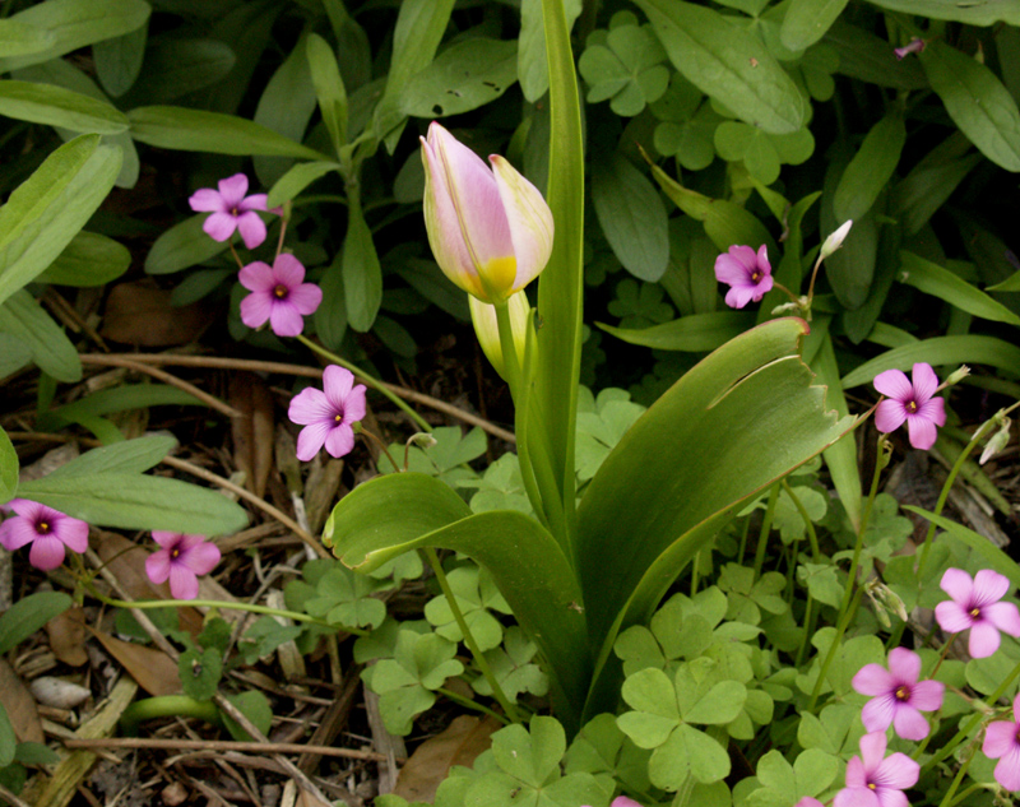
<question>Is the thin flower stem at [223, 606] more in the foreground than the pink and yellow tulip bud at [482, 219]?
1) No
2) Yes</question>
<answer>1</answer>
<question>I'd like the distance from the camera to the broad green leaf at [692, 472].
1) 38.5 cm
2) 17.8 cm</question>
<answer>1</answer>
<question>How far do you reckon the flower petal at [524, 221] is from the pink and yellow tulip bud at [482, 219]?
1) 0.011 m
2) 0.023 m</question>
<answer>1</answer>
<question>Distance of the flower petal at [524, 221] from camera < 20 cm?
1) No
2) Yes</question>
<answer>1</answer>
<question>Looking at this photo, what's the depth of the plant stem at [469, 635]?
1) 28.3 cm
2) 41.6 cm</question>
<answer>2</answer>
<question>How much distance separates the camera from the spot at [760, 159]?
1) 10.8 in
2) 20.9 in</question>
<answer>2</answer>
